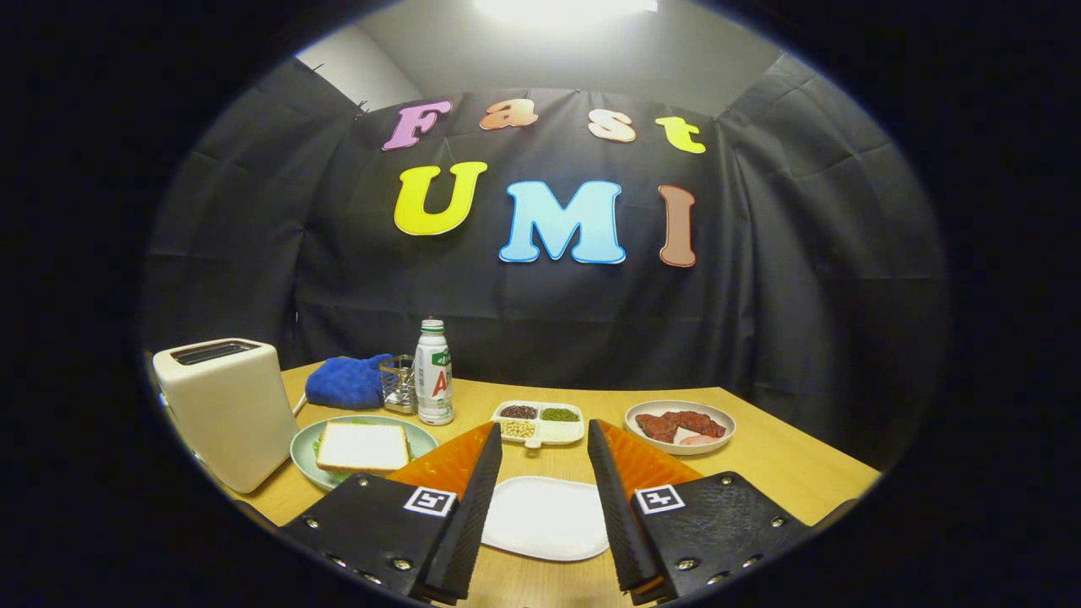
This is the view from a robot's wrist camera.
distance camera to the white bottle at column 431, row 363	420mm
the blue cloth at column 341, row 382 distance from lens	406mm
